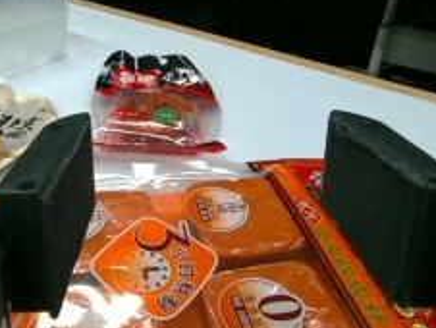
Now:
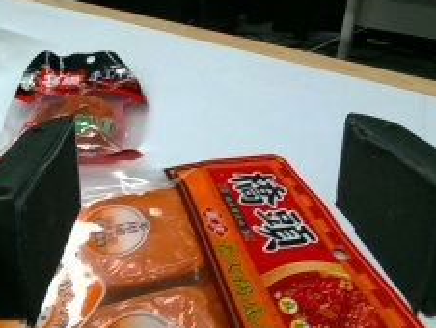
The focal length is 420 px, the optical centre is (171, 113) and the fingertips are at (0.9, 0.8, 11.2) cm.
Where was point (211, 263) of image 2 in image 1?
[312, 244]
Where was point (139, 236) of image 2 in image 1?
[240, 216]
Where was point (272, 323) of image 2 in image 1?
[377, 301]
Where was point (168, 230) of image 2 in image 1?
[267, 213]
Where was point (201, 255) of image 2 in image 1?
[302, 237]
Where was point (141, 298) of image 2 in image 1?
[253, 268]
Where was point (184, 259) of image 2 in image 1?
[286, 238]
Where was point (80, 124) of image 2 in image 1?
[165, 116]
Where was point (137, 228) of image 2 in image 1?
[237, 209]
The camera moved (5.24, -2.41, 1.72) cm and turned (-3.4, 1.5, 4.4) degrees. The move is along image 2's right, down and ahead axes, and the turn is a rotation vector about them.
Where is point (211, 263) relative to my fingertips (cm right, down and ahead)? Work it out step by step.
Same point in image 1: (312, 244)
Lens distortion: small
Corrected for the turn = (312, 244) rotated by (3.4, -1.5, -4.4) degrees = (306, 206)
Disparity in x = 306 - 211 = 95 px
Pixels from centre = 306 - 171 = 135 px
Depth = (focal length * move right - pixels from centre * move ahead) / disparity = (420 * 5.24 - 135 * 1.72) / 95 = (2200.8 - 232.2) / 95 = 1968.6 / 95 = 20.7 cm
Right of the camera = (x - centre x) * depth / focal length = (211 - 171) * 20.7 / 420 = 2.0 cm
Down from the camera = (y - centre y) * depth / focal length = (263 - 113) * 20.7 / 420 = 7.4 cm
Offset = (right, down, depth) - fingertips = (2.0, 7.4, 20.7) - (0.9, 0.8, 11.2) = (1.1, 6.6, 9.5) cm
Between the fingers? no
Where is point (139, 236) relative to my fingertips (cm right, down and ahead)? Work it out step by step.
Same point in image 1: (240, 216)
Lens distortion: small
Corrected for the turn = (240, 216) rotated by (3.4, -1.5, -4.4) degrees = (235, 185)
Disparity in x = 235 - 139 = 96 px
Pixels from centre = 235 - 171 = 64 px
Depth = (focal length * move right - pixels from centre * move ahead) / disparity = (420 * 5.24 - 64 * 1.72) / 96 = (2200.8 - 110.08) / 96 = 2090.72 / 96 = 21.8 cm
Right of the camera = (x - centre x) * depth / focal length = (139 - 171) * 21.8 / 420 = -1.7 cm
Down from the camera = (y - centre y) * depth / focal length = (236 - 113) * 21.8 / 420 = 6.4 cm
Offset = (right, down, depth) - fingertips = (-1.7, 6.4, 21.8) - (0.9, 0.8, 11.2) = (-2.6, 5.6, 10.6) cm
Between the fingers? no
